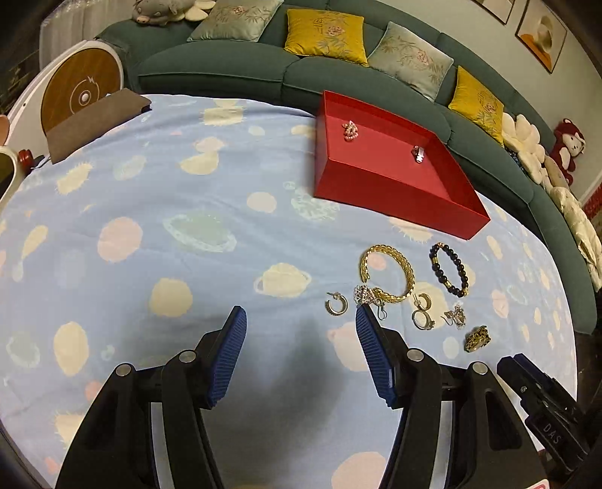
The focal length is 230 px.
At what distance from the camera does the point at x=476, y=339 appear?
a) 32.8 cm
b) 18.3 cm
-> b) 18.3 cm
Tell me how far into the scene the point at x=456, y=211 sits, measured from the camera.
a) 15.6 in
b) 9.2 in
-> b) 9.2 in
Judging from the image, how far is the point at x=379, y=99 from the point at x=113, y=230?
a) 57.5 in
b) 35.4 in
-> b) 35.4 in
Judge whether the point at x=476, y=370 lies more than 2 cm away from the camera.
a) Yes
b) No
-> a) Yes
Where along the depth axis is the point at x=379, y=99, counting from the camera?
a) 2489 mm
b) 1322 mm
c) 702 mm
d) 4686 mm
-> c) 702 mm
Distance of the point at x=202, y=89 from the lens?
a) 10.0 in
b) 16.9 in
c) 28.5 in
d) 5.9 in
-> c) 28.5 in
